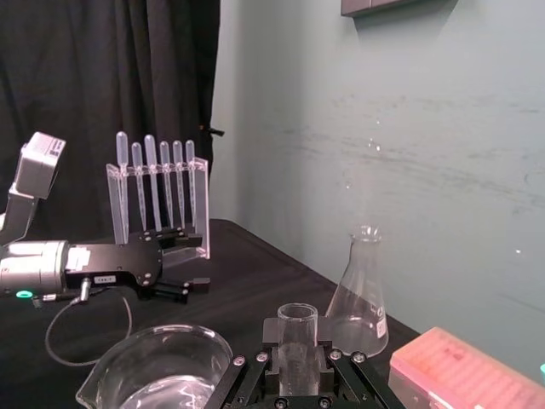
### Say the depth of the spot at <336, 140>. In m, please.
0.881 metres

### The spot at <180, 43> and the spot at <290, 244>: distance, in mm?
677 millimetres

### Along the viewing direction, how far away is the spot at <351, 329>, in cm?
40.2 centimetres

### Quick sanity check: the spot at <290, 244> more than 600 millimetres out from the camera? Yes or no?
yes

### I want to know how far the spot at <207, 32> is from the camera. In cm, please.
109.7 centimetres

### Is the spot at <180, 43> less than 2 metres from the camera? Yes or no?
yes

